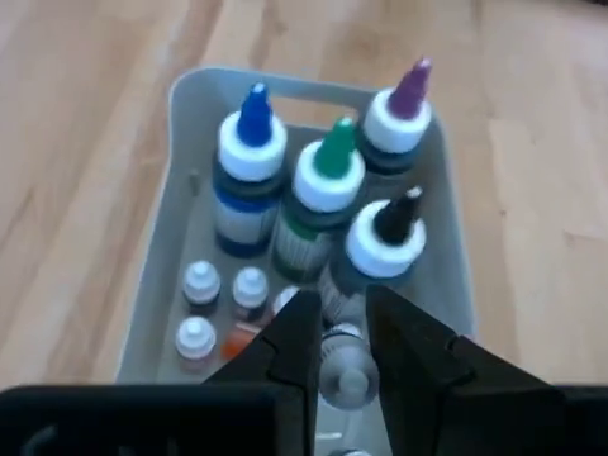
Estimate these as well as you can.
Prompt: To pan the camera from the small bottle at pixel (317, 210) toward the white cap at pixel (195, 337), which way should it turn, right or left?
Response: left

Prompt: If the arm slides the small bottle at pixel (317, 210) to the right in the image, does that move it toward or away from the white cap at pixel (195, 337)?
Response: away from

